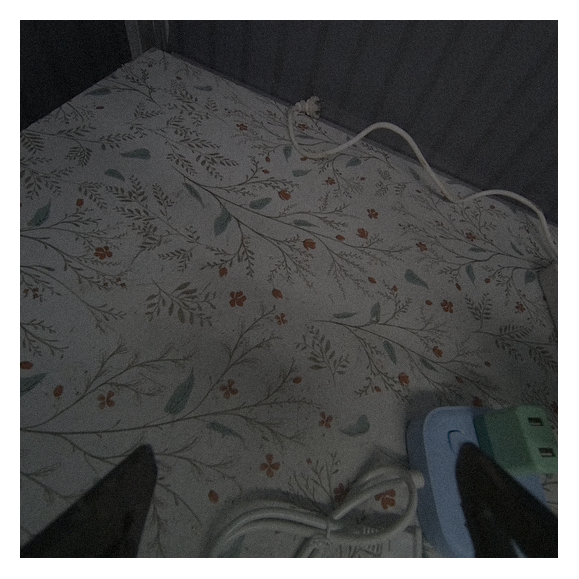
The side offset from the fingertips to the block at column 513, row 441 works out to 0.15 meters to the right.
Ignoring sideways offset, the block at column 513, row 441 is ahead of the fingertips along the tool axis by 0.08 meters.
